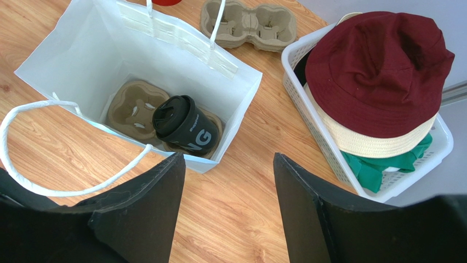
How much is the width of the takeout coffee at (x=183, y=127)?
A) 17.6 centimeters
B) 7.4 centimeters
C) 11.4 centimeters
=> B
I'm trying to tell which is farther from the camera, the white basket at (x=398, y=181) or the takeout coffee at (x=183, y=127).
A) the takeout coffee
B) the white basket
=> B
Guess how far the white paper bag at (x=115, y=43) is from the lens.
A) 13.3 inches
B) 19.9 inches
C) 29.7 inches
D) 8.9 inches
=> A
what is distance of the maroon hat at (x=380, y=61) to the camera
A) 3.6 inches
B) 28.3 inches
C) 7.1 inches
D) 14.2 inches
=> D
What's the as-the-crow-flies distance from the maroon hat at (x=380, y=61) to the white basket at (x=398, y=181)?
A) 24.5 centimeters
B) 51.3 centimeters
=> A
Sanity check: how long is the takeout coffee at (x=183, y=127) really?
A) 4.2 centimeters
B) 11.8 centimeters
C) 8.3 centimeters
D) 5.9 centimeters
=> B
